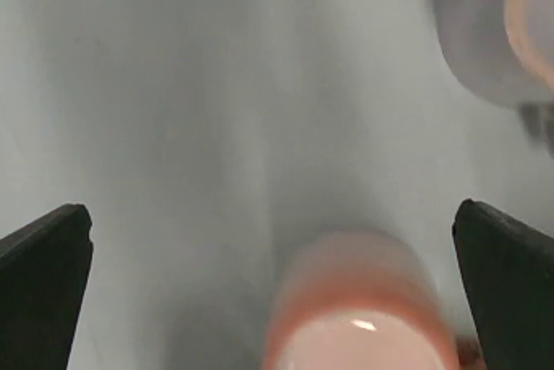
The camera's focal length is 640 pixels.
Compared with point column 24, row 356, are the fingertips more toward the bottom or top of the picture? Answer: top
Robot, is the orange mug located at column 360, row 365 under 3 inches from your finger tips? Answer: no
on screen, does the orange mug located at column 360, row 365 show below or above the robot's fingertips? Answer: below
